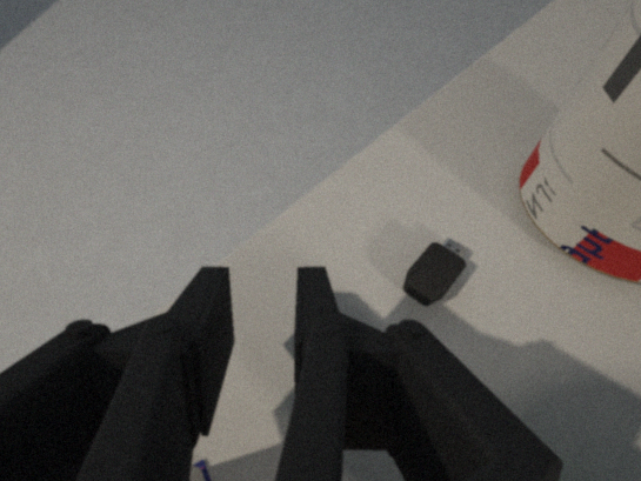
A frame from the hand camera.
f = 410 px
**Which one's further back, the surface at (299,44) or the surface at (279,228)? Reply in plain English.**
Comparing how far the surface at (299,44) and the surface at (279,228) are from the camera, the farther is the surface at (299,44).

**What is the depth value of the plug at (434,272)? Reply in plain English.**
The plug at (434,272) has a depth from the camera of 0.15 metres.

**Which of the surface at (531,318) or the surface at (358,62) is the shorter distance from the camera? Reply in plain English.**
Depth-wise, of the surface at (531,318) and the surface at (358,62), the nearer is the surface at (531,318).

